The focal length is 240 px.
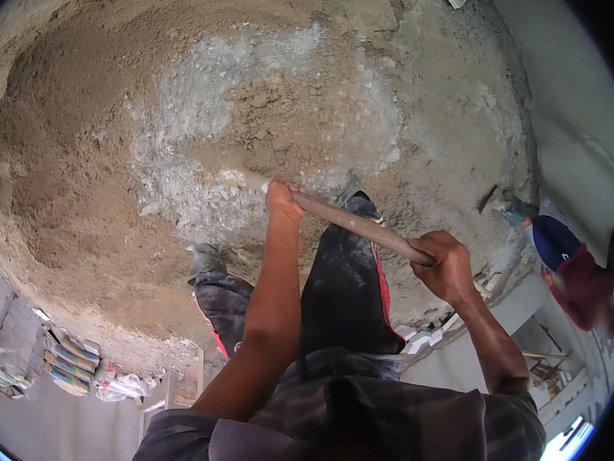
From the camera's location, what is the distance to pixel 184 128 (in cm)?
59.0

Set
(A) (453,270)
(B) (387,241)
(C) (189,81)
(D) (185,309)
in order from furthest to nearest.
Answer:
(D) (185,309) > (C) (189,81) > (B) (387,241) > (A) (453,270)

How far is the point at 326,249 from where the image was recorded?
65.2cm

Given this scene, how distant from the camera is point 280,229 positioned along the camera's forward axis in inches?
17.09

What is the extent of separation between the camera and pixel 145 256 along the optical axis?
98.1 centimetres

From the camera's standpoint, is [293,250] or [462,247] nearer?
[462,247]

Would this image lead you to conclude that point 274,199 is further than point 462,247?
Yes

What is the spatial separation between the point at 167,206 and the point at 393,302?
5.385 feet

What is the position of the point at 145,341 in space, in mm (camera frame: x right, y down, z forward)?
(-1381, 971, 1527)

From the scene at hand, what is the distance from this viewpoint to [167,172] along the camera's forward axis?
745 mm

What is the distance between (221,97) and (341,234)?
0.532 meters

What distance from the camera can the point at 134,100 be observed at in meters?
0.583

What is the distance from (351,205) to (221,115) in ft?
1.563

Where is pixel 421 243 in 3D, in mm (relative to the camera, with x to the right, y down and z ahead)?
(185, 20, 350)

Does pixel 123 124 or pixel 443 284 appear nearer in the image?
pixel 443 284

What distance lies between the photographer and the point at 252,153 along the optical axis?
23.84 inches

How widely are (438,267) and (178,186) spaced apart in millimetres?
808

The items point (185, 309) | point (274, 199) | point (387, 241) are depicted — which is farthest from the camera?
point (185, 309)

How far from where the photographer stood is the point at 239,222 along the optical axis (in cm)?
72.5

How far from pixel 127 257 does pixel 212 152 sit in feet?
2.587

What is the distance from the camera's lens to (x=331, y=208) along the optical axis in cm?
45.3

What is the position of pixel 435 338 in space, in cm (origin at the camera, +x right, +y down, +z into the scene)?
(148.6, 119.6, 218.8)

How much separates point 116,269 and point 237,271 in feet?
2.274
